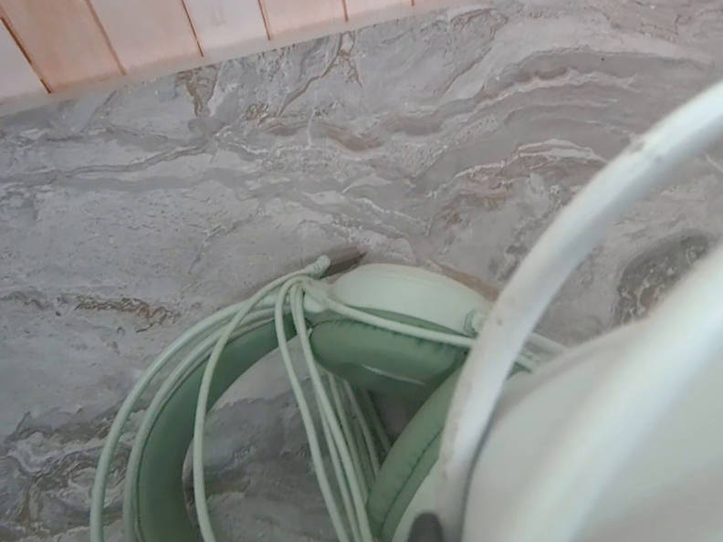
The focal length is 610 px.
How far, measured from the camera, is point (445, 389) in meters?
0.279

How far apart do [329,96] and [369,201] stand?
0.114 m

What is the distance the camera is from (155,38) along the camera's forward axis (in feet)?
1.908

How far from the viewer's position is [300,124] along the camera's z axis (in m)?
0.508

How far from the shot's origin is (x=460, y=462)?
0.275ft

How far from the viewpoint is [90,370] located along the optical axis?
42.5cm

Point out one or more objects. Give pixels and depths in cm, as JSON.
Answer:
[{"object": "mint headset", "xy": [385, 335], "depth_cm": 29.7}]

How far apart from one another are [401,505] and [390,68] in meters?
0.365

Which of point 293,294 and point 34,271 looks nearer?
point 293,294

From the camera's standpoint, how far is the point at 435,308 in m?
0.299

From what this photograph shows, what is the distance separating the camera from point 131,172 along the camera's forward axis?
506 millimetres

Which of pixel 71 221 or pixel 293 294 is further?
pixel 71 221

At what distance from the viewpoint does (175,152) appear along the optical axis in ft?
1.677

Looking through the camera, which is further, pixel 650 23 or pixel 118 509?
pixel 650 23

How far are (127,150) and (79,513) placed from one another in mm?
257

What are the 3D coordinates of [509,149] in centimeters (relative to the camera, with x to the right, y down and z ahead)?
(11.8, -8.9, 46.5)

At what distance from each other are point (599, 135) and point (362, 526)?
1.075ft

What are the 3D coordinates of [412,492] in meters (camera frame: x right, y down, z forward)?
(0.023, 0.085, 0.266)
